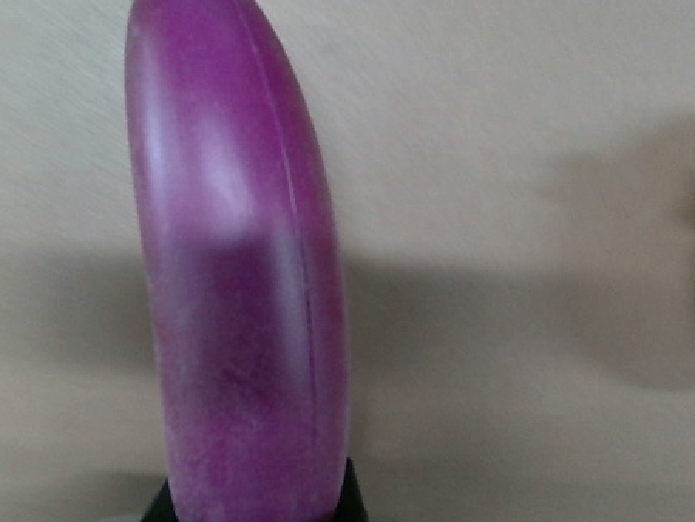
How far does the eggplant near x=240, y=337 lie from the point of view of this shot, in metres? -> 0.090 metres, roughly.
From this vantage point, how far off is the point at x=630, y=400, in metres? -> The depth is 0.173 metres.
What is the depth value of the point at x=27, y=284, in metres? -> Its depth is about 0.145 metres.
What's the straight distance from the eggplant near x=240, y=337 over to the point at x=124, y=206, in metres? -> The distance is about 0.074 metres.
